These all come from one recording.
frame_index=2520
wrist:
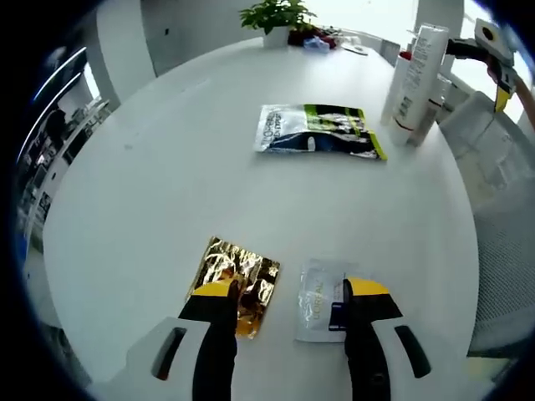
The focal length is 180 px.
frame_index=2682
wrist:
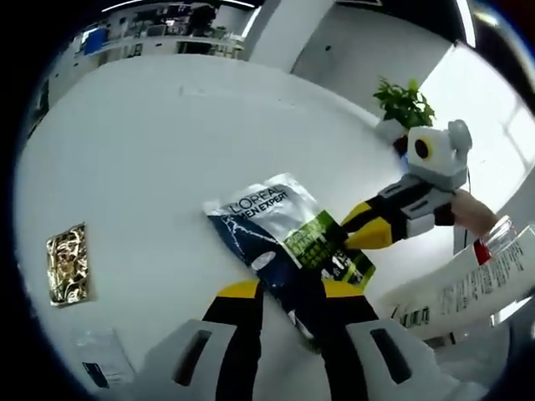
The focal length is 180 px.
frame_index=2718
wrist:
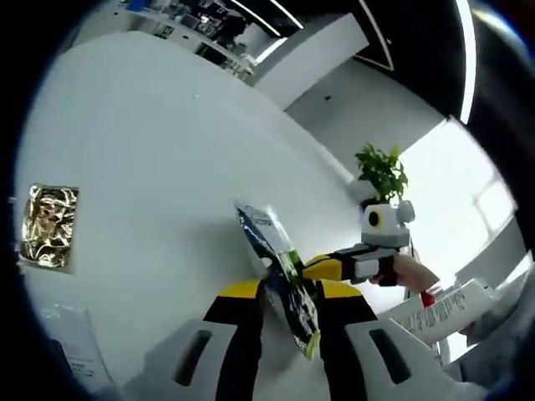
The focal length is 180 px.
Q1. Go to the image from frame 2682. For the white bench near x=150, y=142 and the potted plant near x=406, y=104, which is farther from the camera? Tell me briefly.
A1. The more distant is the potted plant.

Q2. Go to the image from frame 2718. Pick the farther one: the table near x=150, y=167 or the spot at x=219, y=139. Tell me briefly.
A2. The spot at x=219, y=139, by depth.

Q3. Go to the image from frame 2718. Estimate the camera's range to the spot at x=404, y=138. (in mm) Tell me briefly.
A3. It's roughly 1936 millimeters from the lens.

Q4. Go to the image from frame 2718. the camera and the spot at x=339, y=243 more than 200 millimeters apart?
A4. Yes

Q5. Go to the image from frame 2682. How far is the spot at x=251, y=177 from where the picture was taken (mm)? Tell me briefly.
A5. Depth: 186 millimeters.

